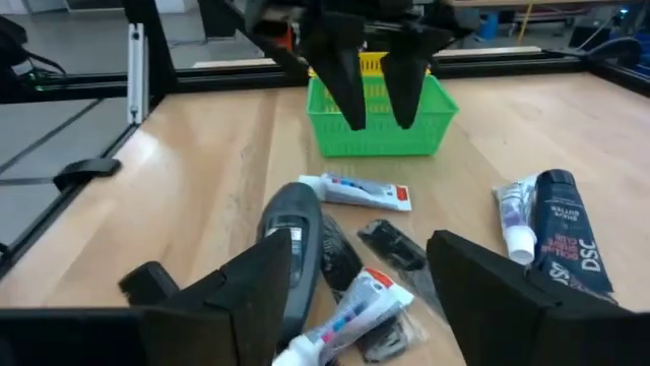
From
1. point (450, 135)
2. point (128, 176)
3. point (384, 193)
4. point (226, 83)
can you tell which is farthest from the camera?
point (226, 83)

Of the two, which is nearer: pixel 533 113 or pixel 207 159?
pixel 207 159

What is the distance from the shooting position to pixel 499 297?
0.071 m

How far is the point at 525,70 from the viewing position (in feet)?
1.851

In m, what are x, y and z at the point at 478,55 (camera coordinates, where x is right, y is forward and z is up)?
(0.273, 0.601, 0.235)

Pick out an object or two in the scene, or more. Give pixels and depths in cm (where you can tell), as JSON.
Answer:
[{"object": "white tube", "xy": [345, 311], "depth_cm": 18.7}, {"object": "dark grey bottle", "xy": [289, 234]}]

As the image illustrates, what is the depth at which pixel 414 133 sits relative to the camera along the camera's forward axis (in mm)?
346

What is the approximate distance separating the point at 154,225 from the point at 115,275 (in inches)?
2.10

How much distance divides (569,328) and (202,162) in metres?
0.360

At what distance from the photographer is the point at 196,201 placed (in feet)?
1.007

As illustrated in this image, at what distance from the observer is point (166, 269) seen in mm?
243

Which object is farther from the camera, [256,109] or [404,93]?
[256,109]

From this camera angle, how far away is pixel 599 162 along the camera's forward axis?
1.123 feet

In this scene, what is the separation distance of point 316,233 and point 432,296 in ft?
0.282

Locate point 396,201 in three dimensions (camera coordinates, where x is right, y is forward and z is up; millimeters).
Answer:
(60, 291, -13)

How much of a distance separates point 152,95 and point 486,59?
553 millimetres

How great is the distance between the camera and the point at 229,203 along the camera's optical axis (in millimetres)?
304

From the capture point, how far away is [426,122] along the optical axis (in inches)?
13.30
